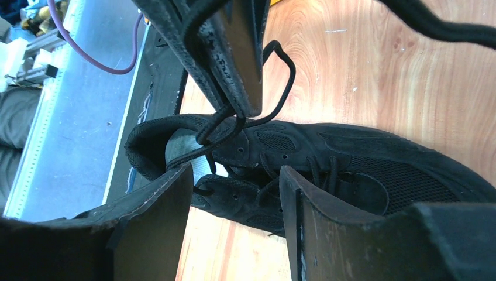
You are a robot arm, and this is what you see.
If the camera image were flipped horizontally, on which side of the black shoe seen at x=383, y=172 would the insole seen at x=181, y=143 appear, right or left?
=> Right
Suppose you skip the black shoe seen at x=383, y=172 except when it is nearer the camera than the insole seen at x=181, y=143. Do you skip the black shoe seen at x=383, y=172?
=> No
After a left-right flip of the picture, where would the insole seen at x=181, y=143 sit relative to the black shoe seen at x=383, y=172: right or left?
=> Right
